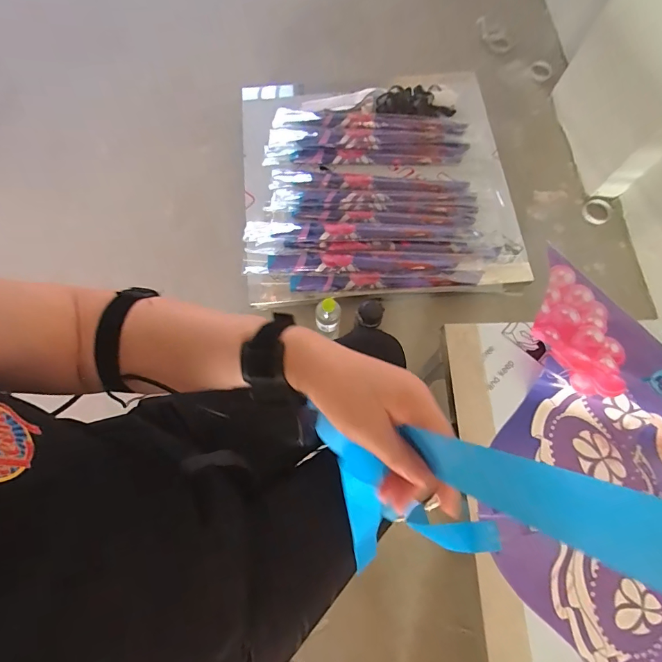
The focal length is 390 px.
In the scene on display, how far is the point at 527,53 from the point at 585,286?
4.227ft

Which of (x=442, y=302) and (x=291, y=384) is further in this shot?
(x=442, y=302)

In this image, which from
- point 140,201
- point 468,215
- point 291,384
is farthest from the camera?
point 140,201

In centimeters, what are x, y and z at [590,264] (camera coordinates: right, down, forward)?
(78.7, -20.1, 120.9)

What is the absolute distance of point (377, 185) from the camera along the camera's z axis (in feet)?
3.77

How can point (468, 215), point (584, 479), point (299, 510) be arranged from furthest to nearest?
1. point (468, 215)
2. point (299, 510)
3. point (584, 479)

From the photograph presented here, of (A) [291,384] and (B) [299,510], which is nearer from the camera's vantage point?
(A) [291,384]

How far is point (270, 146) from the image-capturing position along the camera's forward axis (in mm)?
1199

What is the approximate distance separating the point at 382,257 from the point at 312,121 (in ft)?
1.71

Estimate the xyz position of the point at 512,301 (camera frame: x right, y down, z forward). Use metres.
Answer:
(0.524, -0.085, 1.149)

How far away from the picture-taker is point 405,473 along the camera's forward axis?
0.895ft

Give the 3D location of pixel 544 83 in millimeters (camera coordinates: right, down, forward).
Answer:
(769, -893, 1441)

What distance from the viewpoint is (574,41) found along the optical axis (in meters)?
1.42

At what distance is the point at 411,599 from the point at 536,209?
3.876ft

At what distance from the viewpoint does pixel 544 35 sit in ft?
4.88

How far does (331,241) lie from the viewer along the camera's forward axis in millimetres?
1066

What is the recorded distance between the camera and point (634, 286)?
1.17 meters

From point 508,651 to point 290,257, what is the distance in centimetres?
89.4

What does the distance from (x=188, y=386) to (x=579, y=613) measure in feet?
1.98

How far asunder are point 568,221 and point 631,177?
0.20 metres

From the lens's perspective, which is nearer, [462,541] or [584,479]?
[584,479]

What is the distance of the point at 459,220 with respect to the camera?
1.11 meters

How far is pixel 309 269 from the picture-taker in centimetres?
105.5
